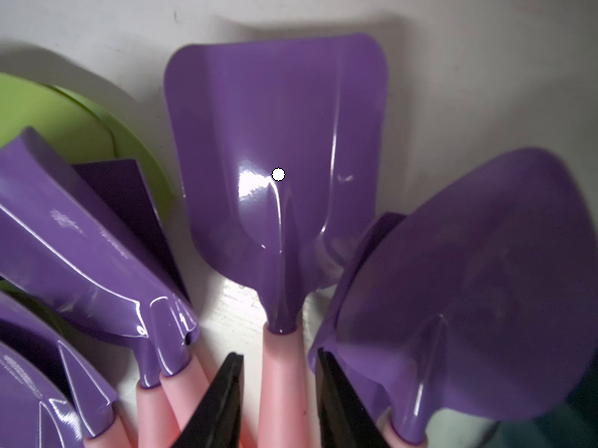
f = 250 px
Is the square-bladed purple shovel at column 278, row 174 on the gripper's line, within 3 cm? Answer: No.
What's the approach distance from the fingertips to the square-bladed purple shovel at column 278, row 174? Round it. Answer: 2 cm.
